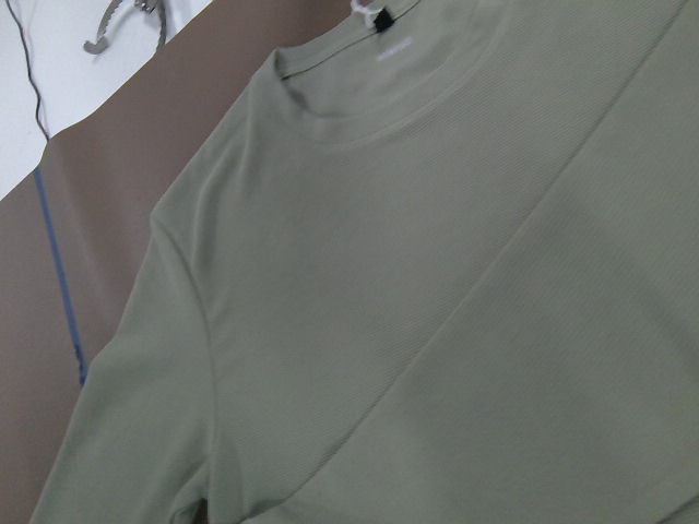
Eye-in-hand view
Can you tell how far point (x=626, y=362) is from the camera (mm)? 267 mm
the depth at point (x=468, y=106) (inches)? 12.8 in
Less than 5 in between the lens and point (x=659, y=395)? no
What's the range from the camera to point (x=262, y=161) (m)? 0.395 m
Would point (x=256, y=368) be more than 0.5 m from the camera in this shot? no
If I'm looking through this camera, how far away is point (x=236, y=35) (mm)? 424 mm
